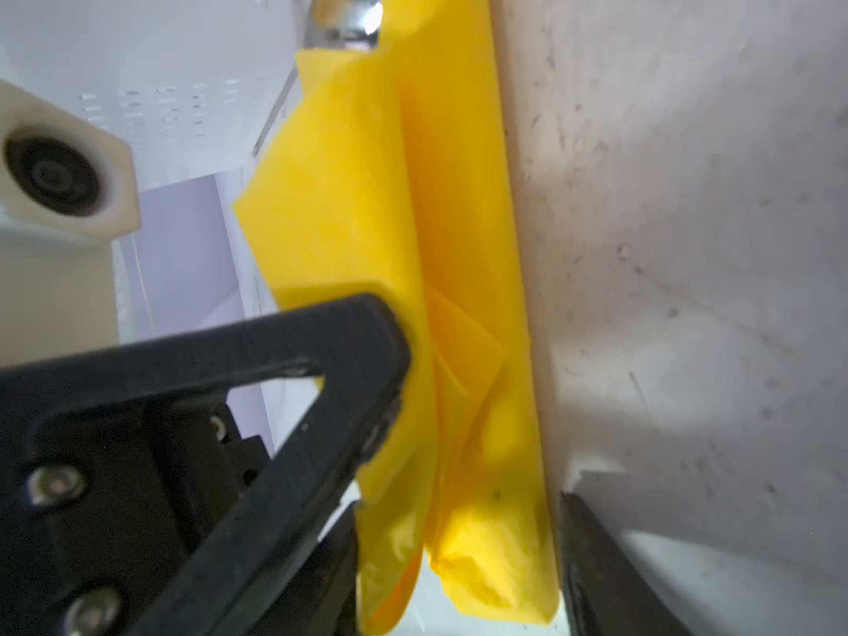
In the end effector's frame, what displacement reaches the white perforated basket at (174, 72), in inches? Roughly is fine.
Answer: left by 5, then up by 4, then forward by 5
